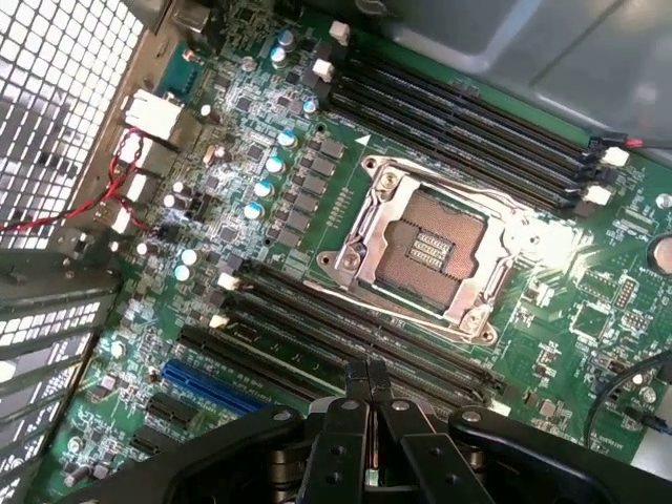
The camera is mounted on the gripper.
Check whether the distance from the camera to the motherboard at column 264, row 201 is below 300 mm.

Yes.

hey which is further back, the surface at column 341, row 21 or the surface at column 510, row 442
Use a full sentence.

Of the surface at column 341, row 21 and the surface at column 510, row 442, the one with the larger depth is the surface at column 341, row 21.

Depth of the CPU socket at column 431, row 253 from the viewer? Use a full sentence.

The range from the camera to the CPU socket at column 431, row 253 is 214 mm.

